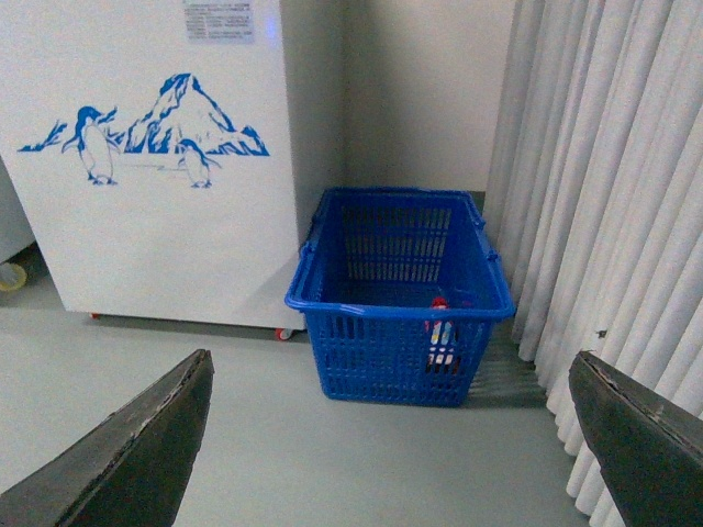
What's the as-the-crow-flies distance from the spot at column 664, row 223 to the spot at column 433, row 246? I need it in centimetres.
Around 61.0 centimeters
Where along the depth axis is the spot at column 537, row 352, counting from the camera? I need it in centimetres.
Around 82.5 centimeters
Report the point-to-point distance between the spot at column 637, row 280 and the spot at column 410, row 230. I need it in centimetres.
Around 58.1 centimeters
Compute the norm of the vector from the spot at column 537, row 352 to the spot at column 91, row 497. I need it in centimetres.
Around 86.5 centimeters
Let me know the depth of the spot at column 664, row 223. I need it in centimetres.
Around 45.7 centimeters
